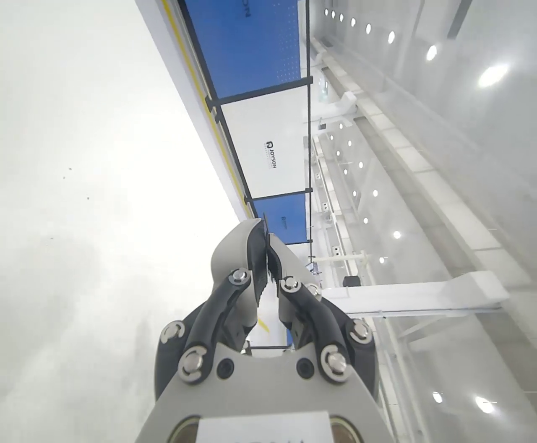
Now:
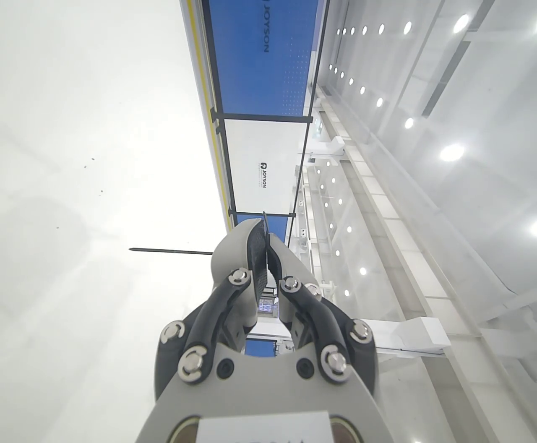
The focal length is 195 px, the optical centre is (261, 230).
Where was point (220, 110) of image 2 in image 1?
[215, 97]
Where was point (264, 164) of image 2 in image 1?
[270, 143]
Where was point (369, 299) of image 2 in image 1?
[410, 262]
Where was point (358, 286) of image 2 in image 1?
[393, 251]
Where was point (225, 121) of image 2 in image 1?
[222, 106]
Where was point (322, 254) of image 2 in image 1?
[349, 224]
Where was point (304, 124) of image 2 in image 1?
[305, 87]
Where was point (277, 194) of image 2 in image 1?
[290, 172]
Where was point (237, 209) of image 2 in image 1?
[253, 196]
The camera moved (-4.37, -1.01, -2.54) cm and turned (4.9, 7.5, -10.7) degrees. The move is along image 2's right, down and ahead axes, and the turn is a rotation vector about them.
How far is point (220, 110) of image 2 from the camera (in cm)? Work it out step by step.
In image 1: (215, 97)
Lens distortion: small
With the camera's turn undone = (215, 97) rotated by (-4.9, -7.5, 10.7) degrees = (214, 108)
Shift in x = 214 - 220 = -6 px, too small to triangulate
Depth ≈ 194.7 cm
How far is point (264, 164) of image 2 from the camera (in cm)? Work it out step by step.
In image 1: (270, 143)
Lens distortion: small
With the camera's turn undone = (270, 143) rotated by (-4.9, -7.5, 10.7) degrees = (259, 163)
Shift in x = 259 - 264 = -5 px, too small to triangulate
Depth ≈ 223.9 cm
